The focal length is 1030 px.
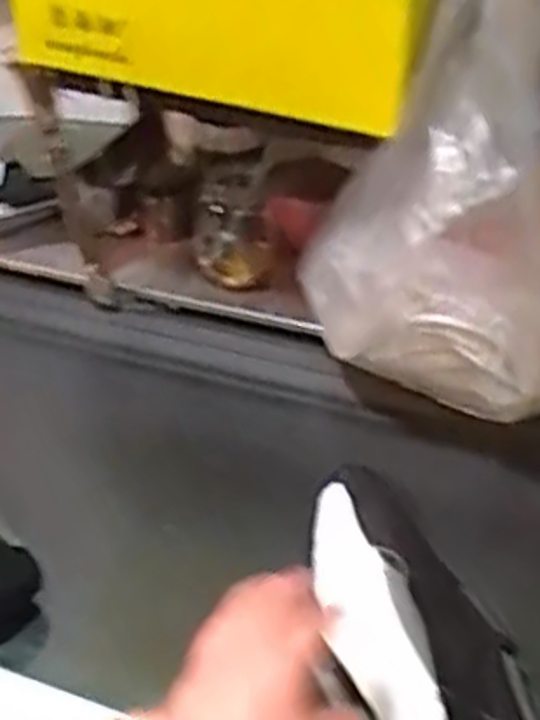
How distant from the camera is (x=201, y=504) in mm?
943

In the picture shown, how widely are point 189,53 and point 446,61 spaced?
0.246 meters

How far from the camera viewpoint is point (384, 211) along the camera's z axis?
0.880 m

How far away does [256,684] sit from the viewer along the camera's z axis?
1.817 feet

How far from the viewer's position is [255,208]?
3.635 ft

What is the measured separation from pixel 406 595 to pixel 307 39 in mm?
504

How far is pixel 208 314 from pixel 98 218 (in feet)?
0.589

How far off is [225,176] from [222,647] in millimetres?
630

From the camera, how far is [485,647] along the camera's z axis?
692mm

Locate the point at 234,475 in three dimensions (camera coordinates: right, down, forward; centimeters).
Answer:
(-3.3, 10.7, 95.1)

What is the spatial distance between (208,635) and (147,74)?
522 millimetres

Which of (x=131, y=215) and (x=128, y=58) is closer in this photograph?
(x=128, y=58)

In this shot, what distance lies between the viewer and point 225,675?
572 millimetres

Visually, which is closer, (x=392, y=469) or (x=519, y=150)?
(x=519, y=150)

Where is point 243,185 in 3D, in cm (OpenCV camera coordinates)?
(-3.0, -18.5, 111.1)

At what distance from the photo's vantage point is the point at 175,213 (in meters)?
1.190

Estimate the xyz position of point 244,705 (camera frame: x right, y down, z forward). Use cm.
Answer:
(-1.4, 18.6, 54.6)

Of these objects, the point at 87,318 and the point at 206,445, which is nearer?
the point at 206,445

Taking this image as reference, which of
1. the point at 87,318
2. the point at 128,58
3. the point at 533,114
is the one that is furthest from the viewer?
the point at 87,318

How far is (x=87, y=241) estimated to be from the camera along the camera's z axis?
123.1 cm

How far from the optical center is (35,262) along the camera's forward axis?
3.847 feet

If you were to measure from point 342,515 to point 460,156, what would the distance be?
27.7cm

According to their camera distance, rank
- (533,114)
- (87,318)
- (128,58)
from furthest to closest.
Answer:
1. (87,318)
2. (128,58)
3. (533,114)
